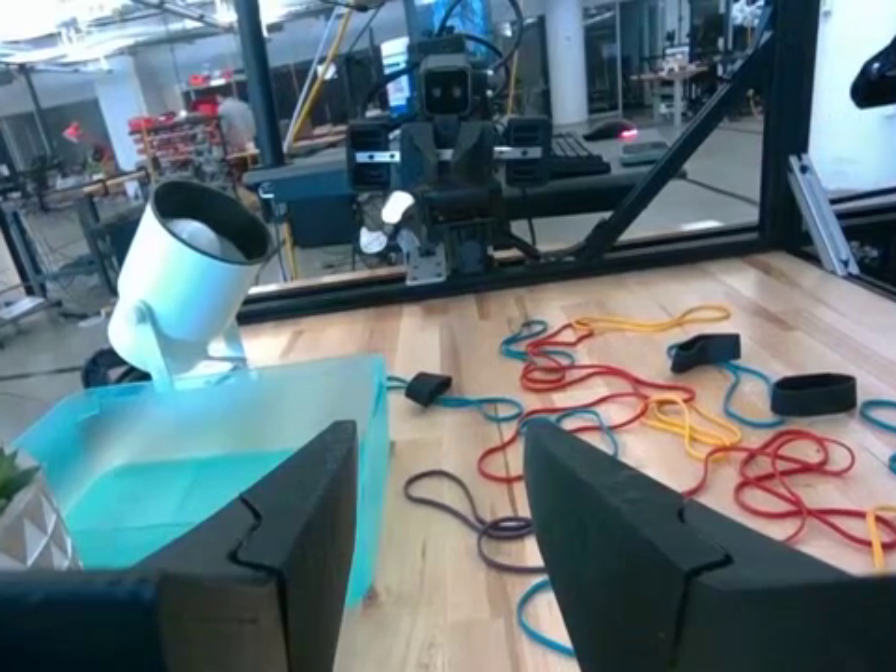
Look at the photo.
Suppose a toy car drives from the white patterned plant pot @ 28,542 straight to the photo's right side. Does it have to cross the middle of the photo?
1: no
2: yes
=> 2
Starting at the middle of the photo, does the path to the white patterned plant pot @ 28,542 head away from or towards the left border?
1: away from
2: towards
=> 2
